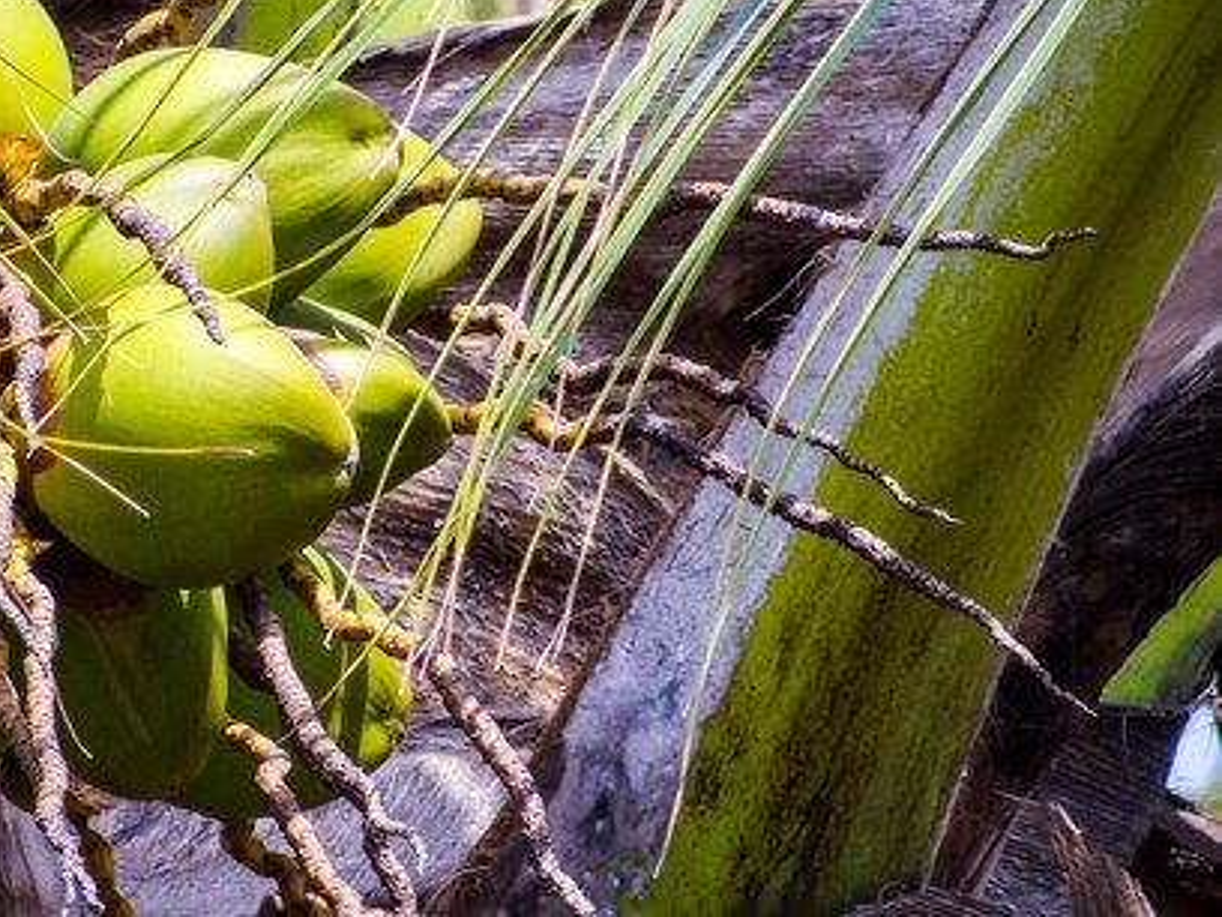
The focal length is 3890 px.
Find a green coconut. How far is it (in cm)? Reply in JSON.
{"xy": [235, 127], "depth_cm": 237.2}
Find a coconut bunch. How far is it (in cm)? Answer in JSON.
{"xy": [7, 400], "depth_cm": 222.5}
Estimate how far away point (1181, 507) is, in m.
3.16
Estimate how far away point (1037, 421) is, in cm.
269.4
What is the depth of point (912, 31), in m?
3.19
